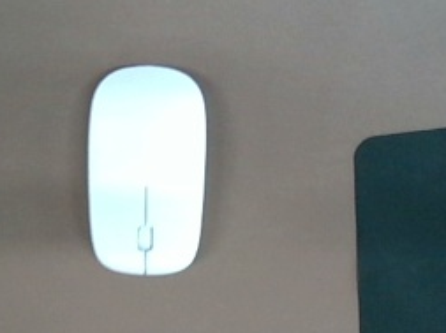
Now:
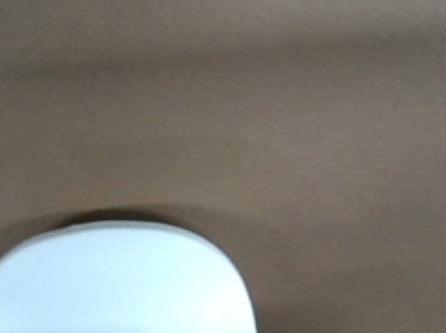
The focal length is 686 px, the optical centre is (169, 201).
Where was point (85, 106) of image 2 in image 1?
[149, 20]
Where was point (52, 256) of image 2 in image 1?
[128, 79]
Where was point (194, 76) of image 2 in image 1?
[191, 13]
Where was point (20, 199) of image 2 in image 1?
[118, 57]
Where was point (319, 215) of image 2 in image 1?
[238, 78]
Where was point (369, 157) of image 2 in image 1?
[258, 54]
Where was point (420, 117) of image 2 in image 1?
[278, 39]
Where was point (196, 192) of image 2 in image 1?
[188, 62]
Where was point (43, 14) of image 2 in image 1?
out of view
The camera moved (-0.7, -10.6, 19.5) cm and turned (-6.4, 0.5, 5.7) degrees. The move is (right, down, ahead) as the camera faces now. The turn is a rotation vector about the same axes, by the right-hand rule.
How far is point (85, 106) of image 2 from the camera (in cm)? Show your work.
Same point in image 1: (149, 20)
Lens distortion: small
With the camera's turn undone = (149, 20) rotated by (6.4, -0.5, -5.7) degrees = (120, -61)
Shift in y = -61 - 106 = -167 px
Pixels from centre = -61 - 201 = -262 px
Depth = (focal length × move down - pixels from centre × move ahead) / shift = (686 × (-10.6) - (-262) × 19.5) / (-167) = (-7271.6 - (-5109)) / (-167) = -2162.6 / (-167) = 12.9 cm
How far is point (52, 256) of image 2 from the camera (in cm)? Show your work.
Same point in image 1: (128, 79)
Lens distortion: small
With the camera's turn undone = (128, 79) rotated by (6.4, -0.5, -5.7) degrees = (105, 3)
Shift in y = 3 - 256 = -253 px
Pixels from centre = 3 - 201 = -198 px
Depth = (focal length × move down - pixels from centre × move ahead) / shift = (686 × (-10.6) - (-198) × 19.5) / (-253) = (-7271.6 - (-3861)) / (-253) = -3410.6 / (-253) = 13.5 cm
